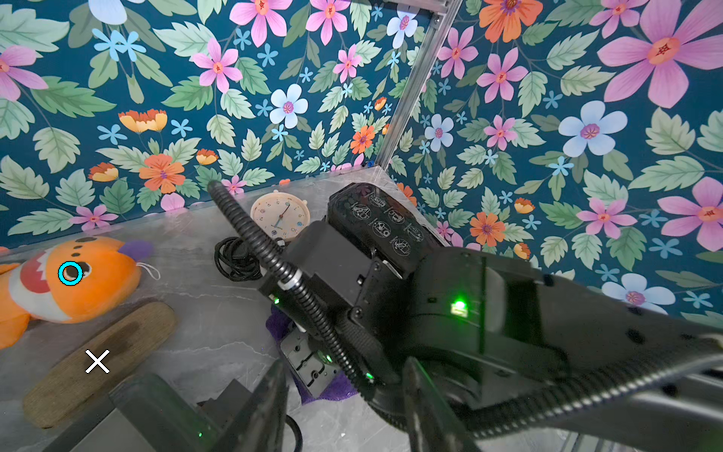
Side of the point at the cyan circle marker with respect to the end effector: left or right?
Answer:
Left.
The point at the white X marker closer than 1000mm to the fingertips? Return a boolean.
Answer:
True
